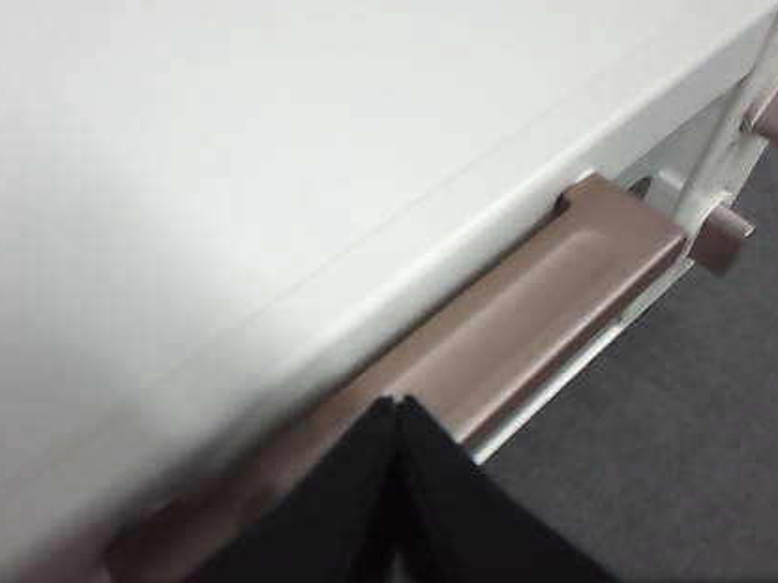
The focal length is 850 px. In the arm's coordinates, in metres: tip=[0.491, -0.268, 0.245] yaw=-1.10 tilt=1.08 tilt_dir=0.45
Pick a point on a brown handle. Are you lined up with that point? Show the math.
Brown handle: at (503, 336)
Spot straight below the gripper: (398, 504)
Error right in the picture ~ 0.021 m
Error up in the picture ~ 0.041 m
Picture right, in the arm's axes = (cos(yaw), sin(yaw)) = (cos(-1.10), sin(-1.10)) = (0.454, -0.891)
Picture up, in the arm's axes = (-sin(yaw), cos(yaw)) = (0.891, 0.454)
Move = error right * picture right + error up * picture up = 0.021 * (0.454, -0.891) + 0.041 * (0.891, 0.454) = (0.046, 0.000) m
New position = tip + move = (0.491, -0.268) + (0.046, 0.000) = (0.537, -0.268) m
Length of the move = sqrt(0.046**2 + 0.000**2) = 0.046 m
Lined up (within 0.02 m)? 0.046 >= 0.02, so no
